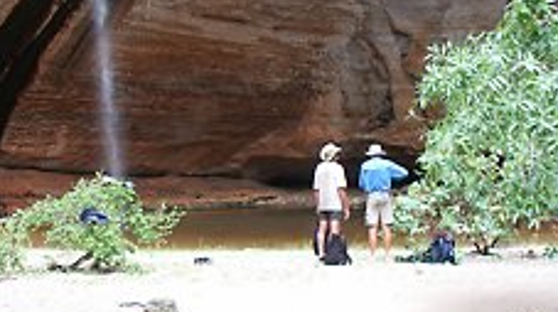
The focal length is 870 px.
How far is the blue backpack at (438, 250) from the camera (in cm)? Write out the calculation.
Opposite edges: (423, 253), (455, 253)
Real size ≈ 28.8 cm
Apparent size = 455 - 423 = 32 px
Distance = focal length * real size / apparent size = 870 * 28.8 / 32 = 783.0 cm
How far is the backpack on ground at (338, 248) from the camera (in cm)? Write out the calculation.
Opposite edges: (336, 234), (336, 266)
Real size ≈ 28.7 cm
Apparent size = 266 - 234 = 32 px
Distance = focal length * real size / apparent size = 870 * 28.7 / 32 = 780.3 cm
